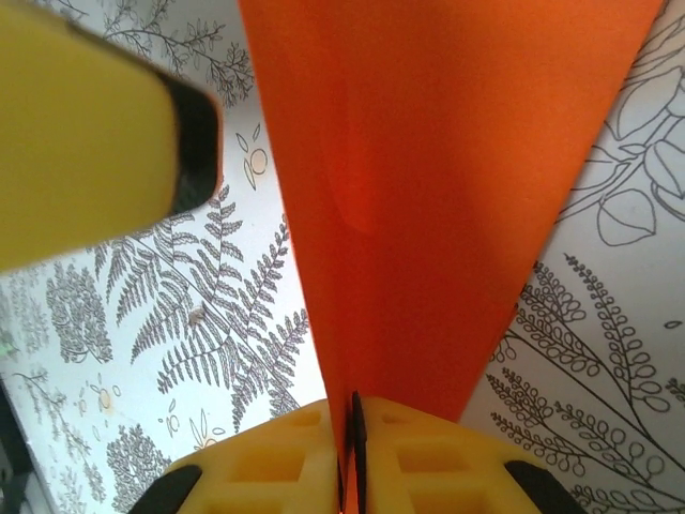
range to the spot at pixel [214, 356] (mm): 140
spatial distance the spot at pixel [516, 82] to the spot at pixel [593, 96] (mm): 13
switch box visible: no
